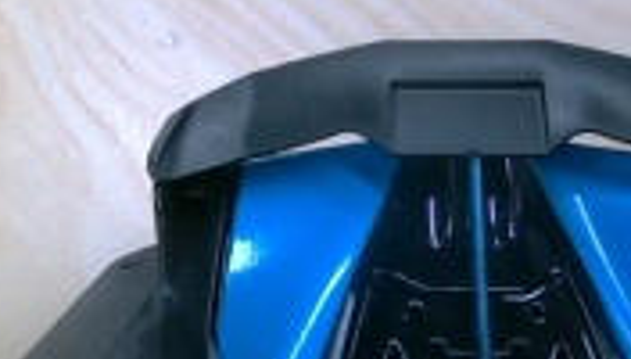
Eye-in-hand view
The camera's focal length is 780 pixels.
(1) Need depth of the surface at <44, 138> from the camera. Report lengths in mm.
Solution: 133 millimetres from the camera.
(2) Need depth of the surface at <12, 152> from the camera. Report lengths in mm.
Solution: 132 millimetres from the camera.
(3) Need depth of the surface at <224, 55> from the camera. Report lengths in mm.
Solution: 138 millimetres from the camera.
(4) Need depth of the surface at <424, 163> from the camera. Report lengths in mm.
Solution: 75 millimetres from the camera.
